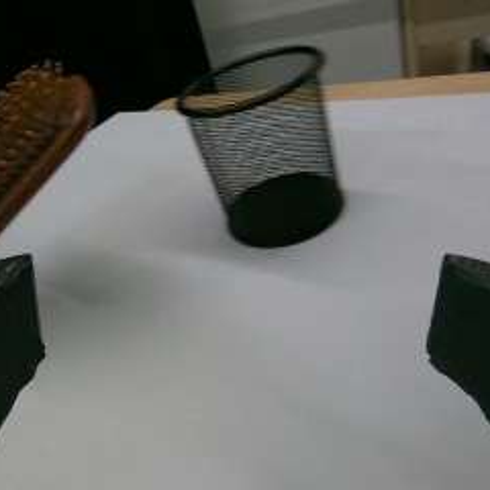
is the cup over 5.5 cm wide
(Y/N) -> Y
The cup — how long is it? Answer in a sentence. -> Tip to tip, the cup measures about 12.4 cm.
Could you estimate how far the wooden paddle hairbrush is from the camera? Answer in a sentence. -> The camera is separated from the wooden paddle hairbrush by 26.2 cm.
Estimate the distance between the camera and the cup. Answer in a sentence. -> The camera depth at the cup is 23.0 cm.
